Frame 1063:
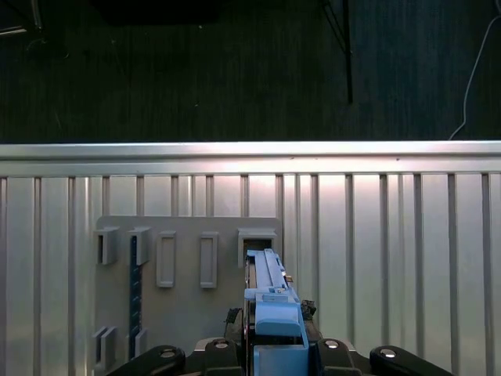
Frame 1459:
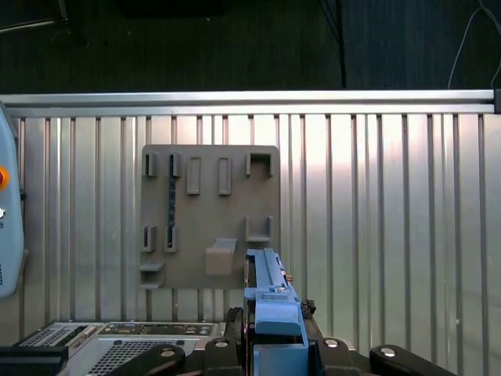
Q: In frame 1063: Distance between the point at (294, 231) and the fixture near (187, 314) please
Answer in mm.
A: I'd say 150 mm.
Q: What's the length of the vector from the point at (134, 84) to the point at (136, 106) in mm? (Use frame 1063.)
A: approx 82 mm
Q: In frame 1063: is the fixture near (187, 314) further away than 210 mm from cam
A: Yes.
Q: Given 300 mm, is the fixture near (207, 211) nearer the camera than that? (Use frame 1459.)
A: No.
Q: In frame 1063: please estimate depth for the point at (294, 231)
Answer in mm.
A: I'd estimate 350 mm.
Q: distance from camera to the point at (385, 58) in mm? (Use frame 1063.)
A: Approximately 1196 mm.
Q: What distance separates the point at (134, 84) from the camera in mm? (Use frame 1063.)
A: That's 1168 mm.
